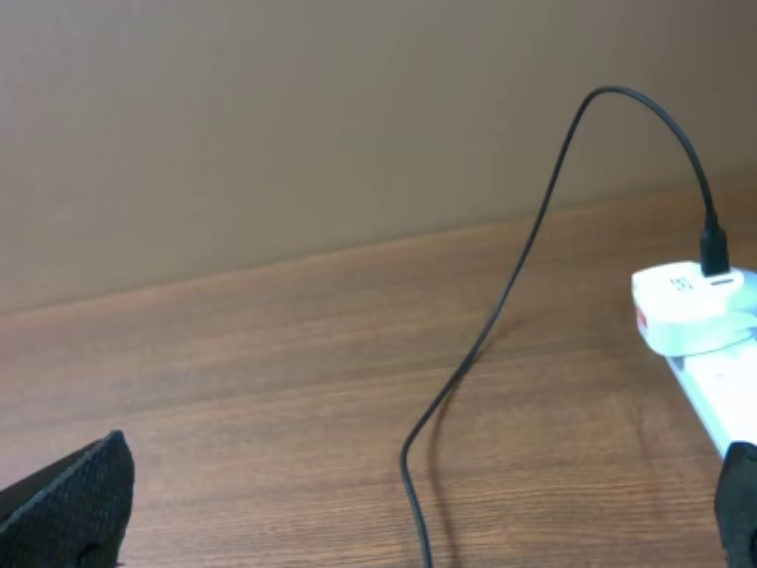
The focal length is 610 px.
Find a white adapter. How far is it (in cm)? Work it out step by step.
Position in the image: (699, 312)
Endpoints: (695, 263), (709, 350)
Apparent size = √((709 - 695)² + (350 - 263)²) = 88 px
Actual size ≈ 5.1 cm
Depth = focal length · actual size / apparent size = 610 · 5.1 / 88 = 35.4 cm
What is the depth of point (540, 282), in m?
0.497
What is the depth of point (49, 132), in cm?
61.4
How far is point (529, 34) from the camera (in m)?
0.552
